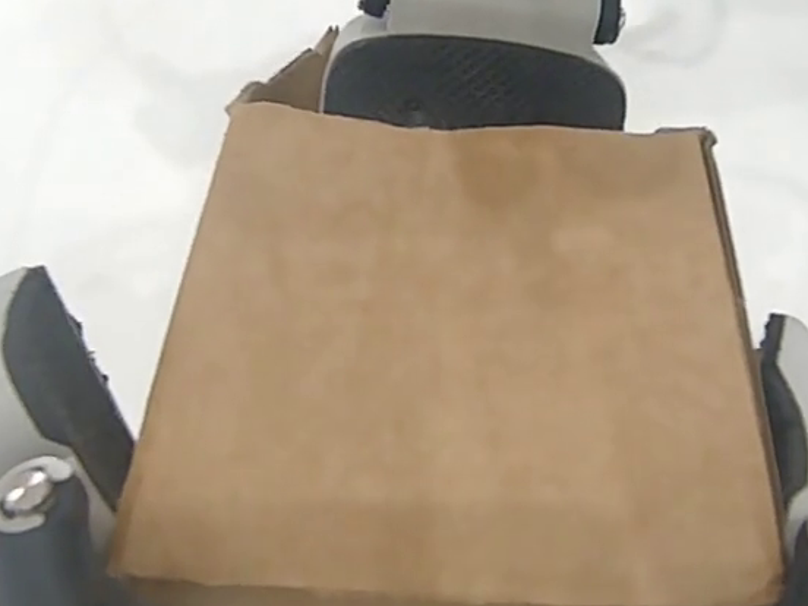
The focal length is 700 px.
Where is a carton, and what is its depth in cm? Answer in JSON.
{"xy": [458, 352], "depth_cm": 9.3}
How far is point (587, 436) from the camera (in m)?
0.087
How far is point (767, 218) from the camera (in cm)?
21.9
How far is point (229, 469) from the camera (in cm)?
8.4
